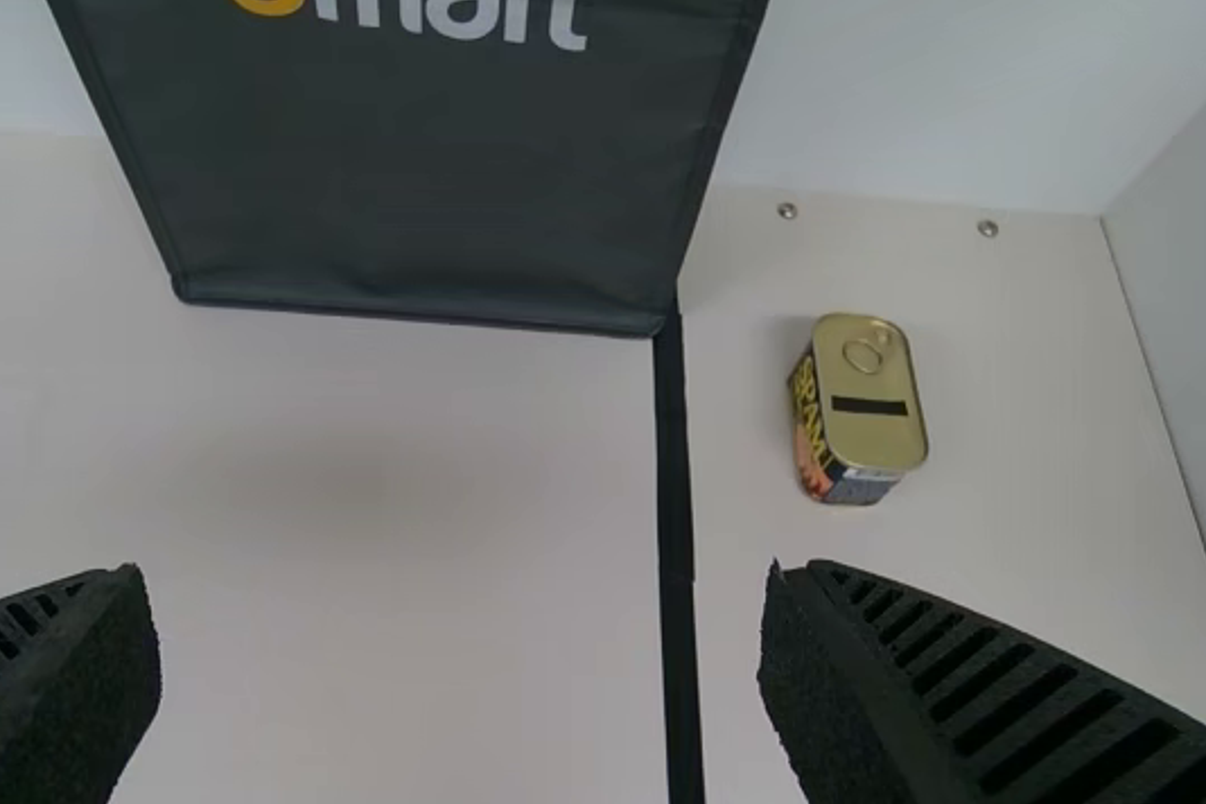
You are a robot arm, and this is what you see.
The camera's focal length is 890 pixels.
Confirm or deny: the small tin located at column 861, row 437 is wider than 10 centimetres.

No

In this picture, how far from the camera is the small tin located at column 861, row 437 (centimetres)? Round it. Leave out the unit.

46

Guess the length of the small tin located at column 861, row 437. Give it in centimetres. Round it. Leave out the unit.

11

